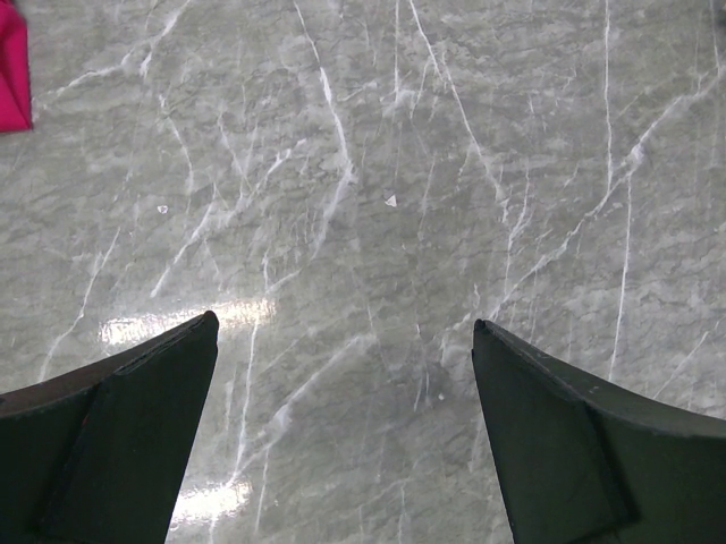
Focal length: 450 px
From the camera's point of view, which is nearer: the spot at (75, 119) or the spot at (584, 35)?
The spot at (75, 119)
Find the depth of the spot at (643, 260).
38.3 cm
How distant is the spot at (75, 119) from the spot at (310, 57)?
19.0 cm
